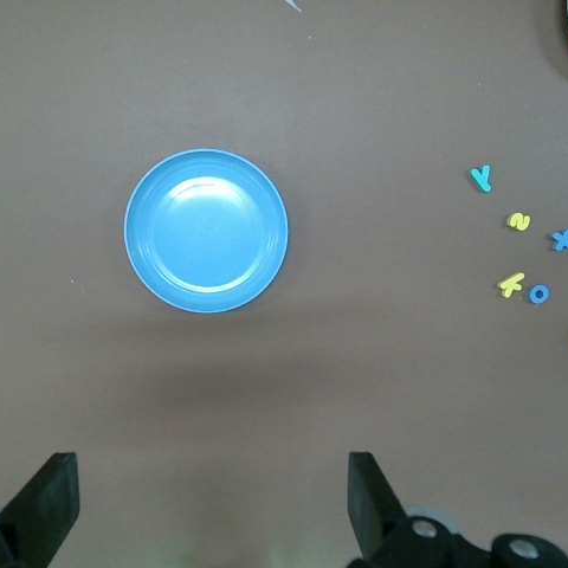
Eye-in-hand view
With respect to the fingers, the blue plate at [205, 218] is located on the left.
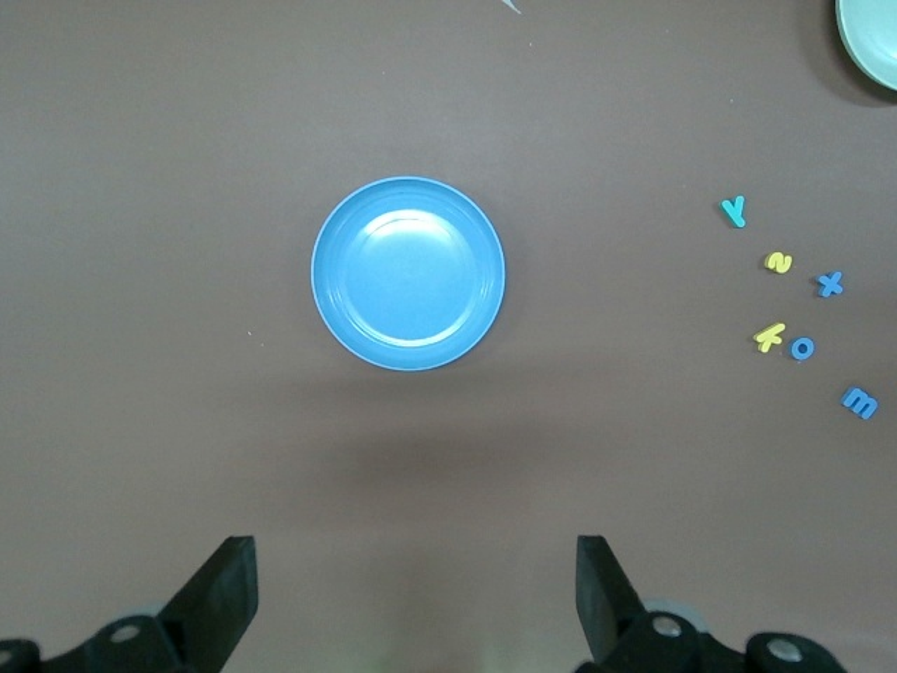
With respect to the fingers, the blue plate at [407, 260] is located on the left.
